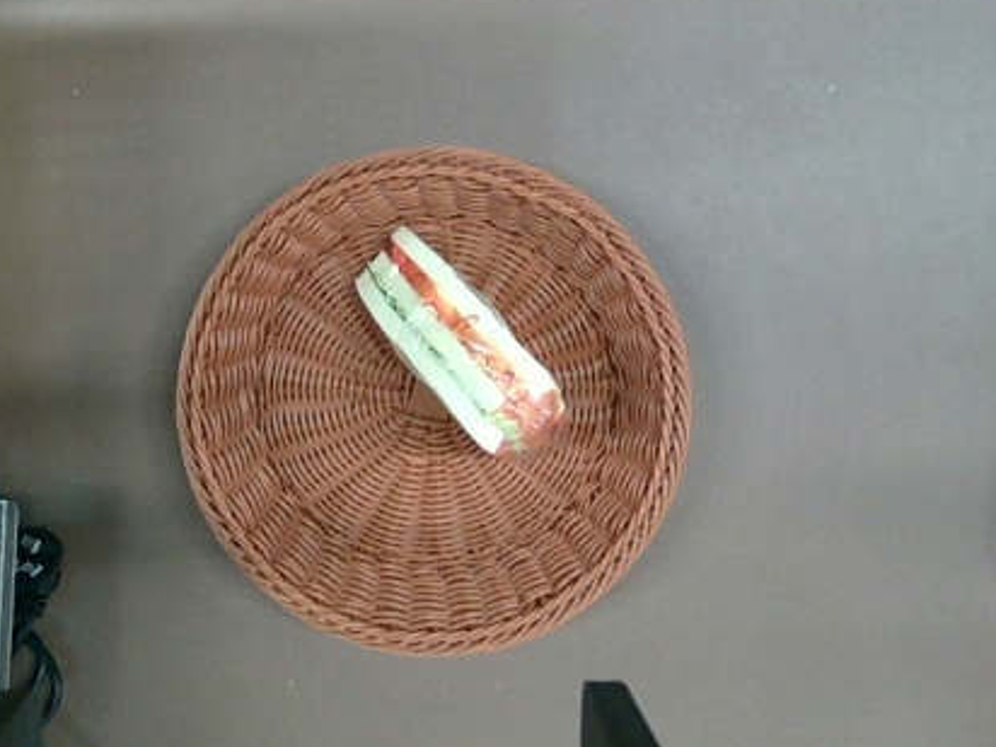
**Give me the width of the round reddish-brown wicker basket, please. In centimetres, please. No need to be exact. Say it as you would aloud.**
twenty-nine centimetres

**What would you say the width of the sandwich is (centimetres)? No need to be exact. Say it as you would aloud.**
five centimetres

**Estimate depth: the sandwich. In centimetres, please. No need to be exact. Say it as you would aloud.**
forty-nine centimetres

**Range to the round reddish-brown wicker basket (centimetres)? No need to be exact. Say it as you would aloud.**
fifty-eight centimetres

